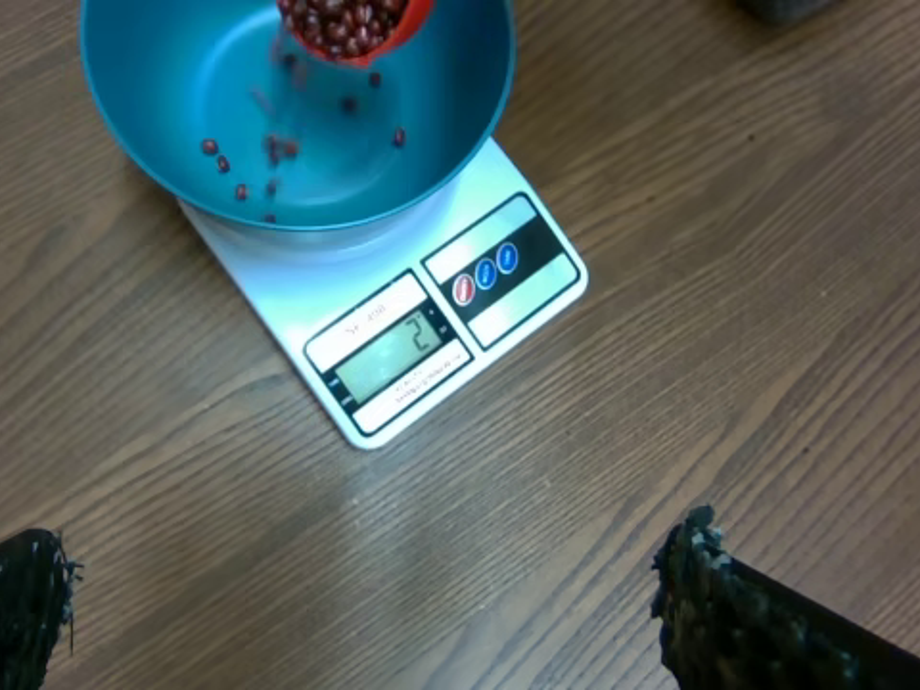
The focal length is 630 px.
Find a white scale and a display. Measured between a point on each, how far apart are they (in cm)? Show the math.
White scale: pixel (395, 299), depth ≈ 30.6 cm
Display: pixel (409, 342), depth ≈ 30.6 cm
Difference across the image ≈ 2.2 cm
Depth difference = 30.6 − 30.6 = 0.0 cm
Total distance = √(difference across the image² + depth difference²) = √(2.2² + 0.0²) = 2.2 cm
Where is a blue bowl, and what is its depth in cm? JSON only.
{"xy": [190, 79], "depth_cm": 29.0}
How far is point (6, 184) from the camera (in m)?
0.323
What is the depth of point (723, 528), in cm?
32.2
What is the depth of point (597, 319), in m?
0.335
